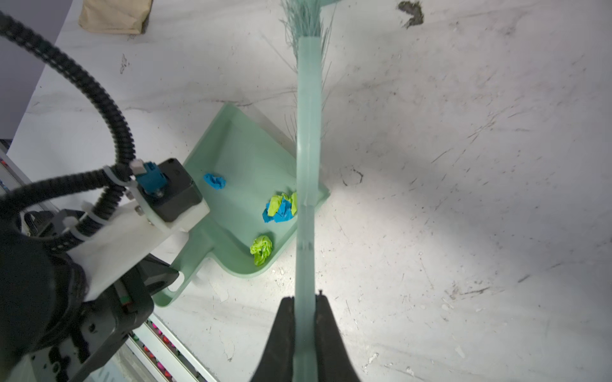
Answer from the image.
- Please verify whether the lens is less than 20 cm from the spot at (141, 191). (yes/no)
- yes
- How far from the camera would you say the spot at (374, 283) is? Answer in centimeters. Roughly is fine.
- 21 cm
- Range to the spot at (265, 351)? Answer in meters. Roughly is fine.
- 0.07 m
